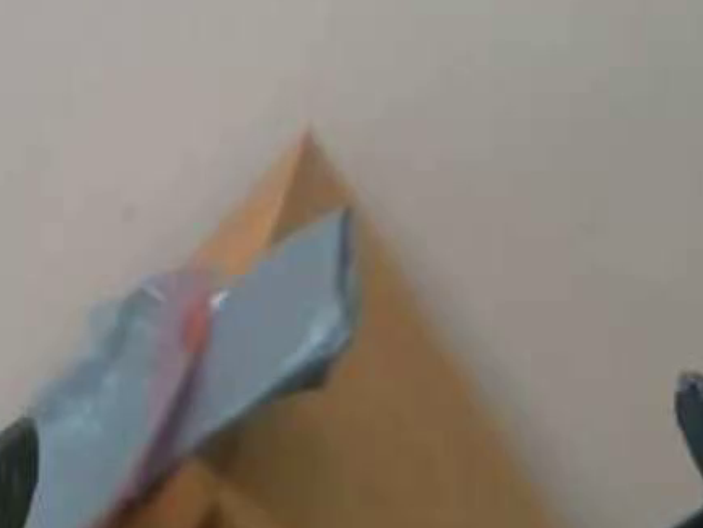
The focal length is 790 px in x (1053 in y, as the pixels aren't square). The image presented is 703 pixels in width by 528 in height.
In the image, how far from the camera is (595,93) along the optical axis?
56.7 cm

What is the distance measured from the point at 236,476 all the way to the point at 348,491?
0.09 meters

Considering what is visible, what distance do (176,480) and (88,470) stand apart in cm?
4.0

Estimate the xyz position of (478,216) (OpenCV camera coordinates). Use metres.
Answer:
(0.093, -0.025, 0.596)

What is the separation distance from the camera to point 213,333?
29.6cm

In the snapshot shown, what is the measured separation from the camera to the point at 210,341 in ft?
0.97

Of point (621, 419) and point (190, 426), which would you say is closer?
point (190, 426)

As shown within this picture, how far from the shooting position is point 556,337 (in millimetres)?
621

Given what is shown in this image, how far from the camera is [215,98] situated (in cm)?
57.9

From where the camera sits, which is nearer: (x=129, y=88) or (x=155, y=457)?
(x=155, y=457)

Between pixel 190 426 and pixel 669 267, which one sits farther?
pixel 669 267

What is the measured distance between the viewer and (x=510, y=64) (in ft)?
1.85

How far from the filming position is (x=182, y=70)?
1.886 feet

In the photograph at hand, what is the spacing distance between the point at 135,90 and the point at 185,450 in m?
0.36

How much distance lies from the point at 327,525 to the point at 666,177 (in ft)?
1.21

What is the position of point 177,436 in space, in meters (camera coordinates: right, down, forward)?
(-0.061, 0.045, 0.272)

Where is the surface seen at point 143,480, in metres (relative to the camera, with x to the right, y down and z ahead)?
(-0.071, 0.056, 0.264)

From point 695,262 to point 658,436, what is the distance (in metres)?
0.11

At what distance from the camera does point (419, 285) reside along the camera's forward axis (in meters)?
0.61

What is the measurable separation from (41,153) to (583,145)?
0.40 m

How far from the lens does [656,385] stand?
2.065ft
